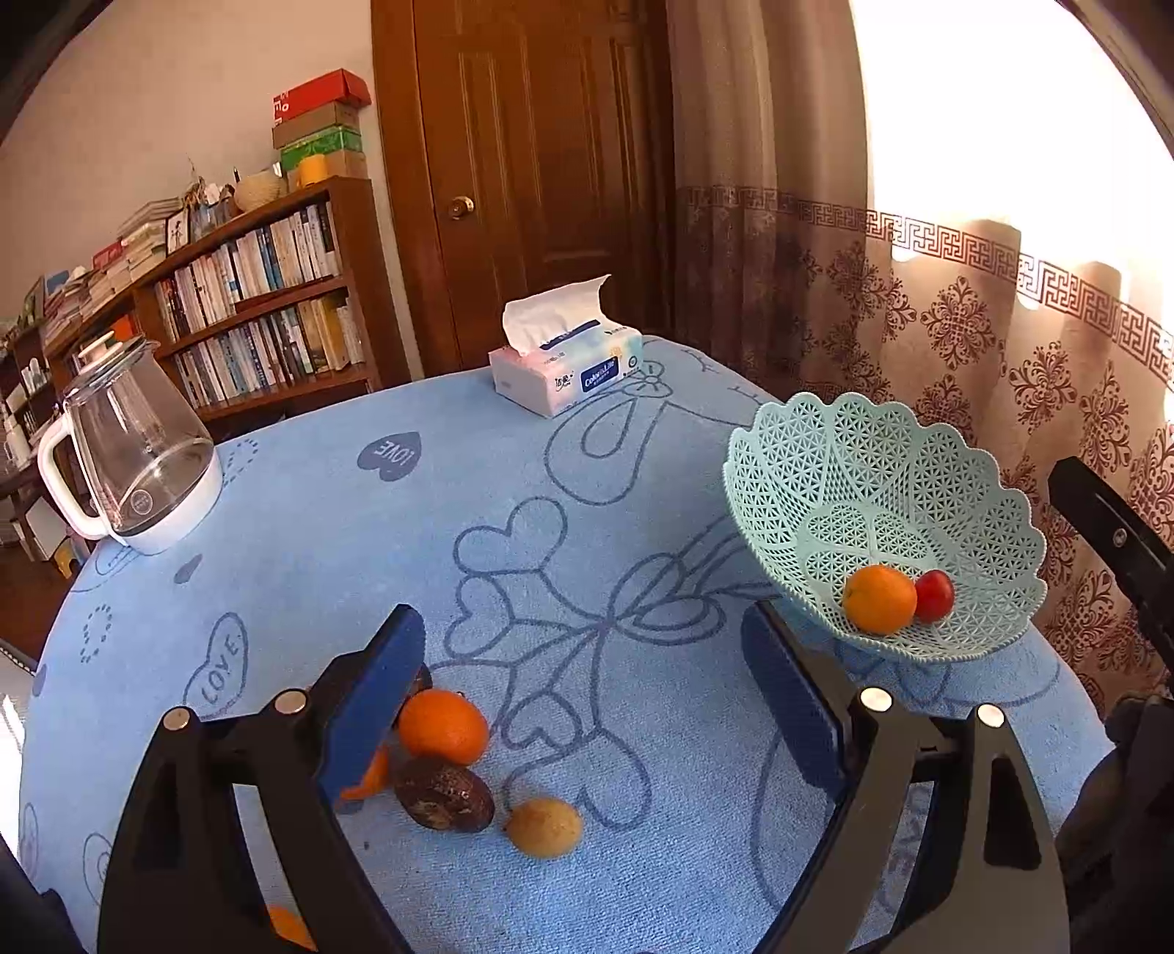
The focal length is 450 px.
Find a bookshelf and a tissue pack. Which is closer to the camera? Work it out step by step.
Bookshelf: at (360, 276), depth: about 97.7 cm
Tissue pack: at (564, 352), depth: about 39.6 cm
Comparison: 39.6 < 97.7
Closer: tissue pack
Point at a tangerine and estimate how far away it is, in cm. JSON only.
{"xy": [878, 601], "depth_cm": 18.3}
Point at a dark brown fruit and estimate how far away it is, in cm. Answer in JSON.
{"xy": [442, 796], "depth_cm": 13.2}
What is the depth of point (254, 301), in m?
0.958
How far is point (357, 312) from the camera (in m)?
0.987
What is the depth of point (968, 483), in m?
0.229
